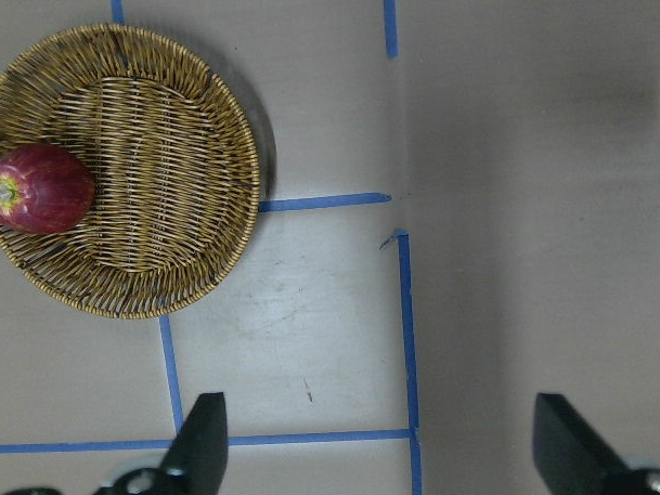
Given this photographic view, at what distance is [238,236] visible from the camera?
17.19 inches

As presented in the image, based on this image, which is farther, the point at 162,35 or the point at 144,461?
the point at 144,461

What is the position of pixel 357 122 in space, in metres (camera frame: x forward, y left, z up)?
(0.446, -0.024, 0.110)

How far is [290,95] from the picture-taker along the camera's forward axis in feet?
1.463

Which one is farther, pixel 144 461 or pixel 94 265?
pixel 144 461

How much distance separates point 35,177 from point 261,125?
0.187m

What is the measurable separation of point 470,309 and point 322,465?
0.714 feet

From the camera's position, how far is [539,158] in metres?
0.441

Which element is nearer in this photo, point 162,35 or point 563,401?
point 563,401

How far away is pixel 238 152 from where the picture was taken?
0.434 m

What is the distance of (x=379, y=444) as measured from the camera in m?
0.504

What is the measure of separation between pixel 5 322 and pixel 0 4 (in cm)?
29.8

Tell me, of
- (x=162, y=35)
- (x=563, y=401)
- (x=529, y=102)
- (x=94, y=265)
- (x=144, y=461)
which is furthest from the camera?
(x=144, y=461)

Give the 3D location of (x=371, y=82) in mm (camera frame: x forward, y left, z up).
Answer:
(438, -36, 143)

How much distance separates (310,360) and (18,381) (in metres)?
0.302

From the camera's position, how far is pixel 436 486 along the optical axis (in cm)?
50.8

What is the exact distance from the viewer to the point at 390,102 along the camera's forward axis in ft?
1.446

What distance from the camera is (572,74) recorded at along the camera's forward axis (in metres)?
0.425

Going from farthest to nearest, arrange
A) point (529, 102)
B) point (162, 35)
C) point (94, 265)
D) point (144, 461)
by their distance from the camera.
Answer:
point (144, 461) → point (94, 265) → point (529, 102) → point (162, 35)

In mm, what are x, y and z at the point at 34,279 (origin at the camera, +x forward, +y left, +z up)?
(452, 263, -29)

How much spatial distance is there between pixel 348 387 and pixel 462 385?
0.359 feet

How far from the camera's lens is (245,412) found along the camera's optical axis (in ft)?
1.666

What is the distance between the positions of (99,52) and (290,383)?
34.5cm
